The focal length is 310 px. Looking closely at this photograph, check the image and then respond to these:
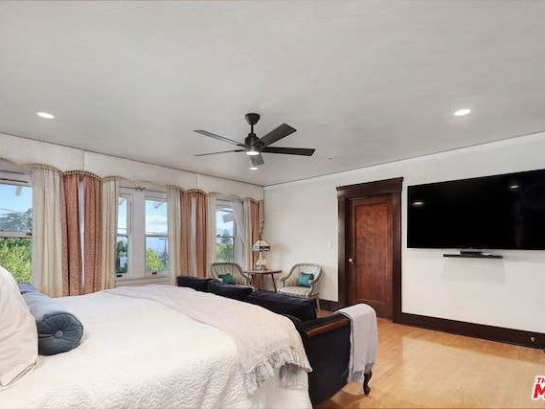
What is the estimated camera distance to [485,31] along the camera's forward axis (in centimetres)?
175

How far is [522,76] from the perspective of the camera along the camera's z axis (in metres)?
2.21

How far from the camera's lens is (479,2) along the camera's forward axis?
5.08 ft

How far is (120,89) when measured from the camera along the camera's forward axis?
2389 mm

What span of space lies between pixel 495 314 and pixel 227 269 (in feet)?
12.2

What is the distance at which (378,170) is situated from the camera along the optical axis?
15.6 ft

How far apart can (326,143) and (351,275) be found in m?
2.47

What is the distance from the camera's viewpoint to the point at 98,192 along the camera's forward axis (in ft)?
13.3

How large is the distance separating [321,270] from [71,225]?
3.67 m

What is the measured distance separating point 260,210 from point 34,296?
15.2 ft

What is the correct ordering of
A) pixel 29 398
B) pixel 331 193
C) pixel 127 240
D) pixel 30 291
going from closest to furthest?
pixel 29 398 < pixel 30 291 < pixel 127 240 < pixel 331 193

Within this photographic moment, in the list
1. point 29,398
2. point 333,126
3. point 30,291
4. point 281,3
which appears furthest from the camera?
point 333,126

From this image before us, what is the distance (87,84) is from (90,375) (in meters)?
1.98

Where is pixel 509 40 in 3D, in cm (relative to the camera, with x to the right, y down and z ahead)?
(138, -95, 183)

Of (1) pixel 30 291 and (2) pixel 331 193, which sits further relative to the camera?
(2) pixel 331 193

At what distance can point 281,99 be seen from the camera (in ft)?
8.30

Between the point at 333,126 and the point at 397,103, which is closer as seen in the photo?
the point at 397,103

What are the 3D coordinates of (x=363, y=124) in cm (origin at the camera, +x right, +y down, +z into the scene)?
(89, -79, 308)

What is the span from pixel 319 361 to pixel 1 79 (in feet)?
9.21

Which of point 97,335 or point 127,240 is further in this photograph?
point 127,240

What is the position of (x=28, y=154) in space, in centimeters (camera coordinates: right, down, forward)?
(-267, -54, 343)

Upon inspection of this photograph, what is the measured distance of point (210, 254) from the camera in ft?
17.2

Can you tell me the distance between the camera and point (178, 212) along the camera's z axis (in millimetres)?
4912
